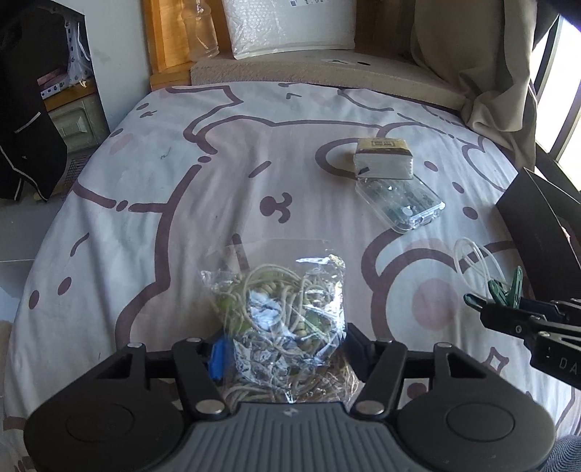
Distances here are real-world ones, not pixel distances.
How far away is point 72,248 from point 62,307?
0.063 metres

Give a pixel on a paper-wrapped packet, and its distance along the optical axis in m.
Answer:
(385,160), 0.218 m

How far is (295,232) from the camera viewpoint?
8.53 inches

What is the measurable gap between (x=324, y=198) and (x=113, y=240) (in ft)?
0.638

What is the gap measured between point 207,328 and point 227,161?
0.177 metres

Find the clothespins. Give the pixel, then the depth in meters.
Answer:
(516, 291), 0.139 meters

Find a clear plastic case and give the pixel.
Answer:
(399,203)

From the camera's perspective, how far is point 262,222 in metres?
0.219

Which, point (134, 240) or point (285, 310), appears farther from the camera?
point (134, 240)

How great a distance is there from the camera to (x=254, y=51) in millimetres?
400

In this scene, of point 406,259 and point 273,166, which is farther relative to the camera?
point 273,166

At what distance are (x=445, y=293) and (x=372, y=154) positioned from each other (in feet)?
0.444

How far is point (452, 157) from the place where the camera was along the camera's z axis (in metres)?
0.320

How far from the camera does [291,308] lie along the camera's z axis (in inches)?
5.03

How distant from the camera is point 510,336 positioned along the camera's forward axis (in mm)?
173

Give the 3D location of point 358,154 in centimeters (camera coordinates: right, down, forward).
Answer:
(6.2, -9.8, 22.2)

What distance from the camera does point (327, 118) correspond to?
1.096ft

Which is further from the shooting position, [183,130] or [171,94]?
[171,94]

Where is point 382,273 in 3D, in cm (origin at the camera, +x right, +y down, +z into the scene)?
(7.3, 0.8, 20.1)

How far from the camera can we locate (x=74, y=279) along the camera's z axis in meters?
0.180
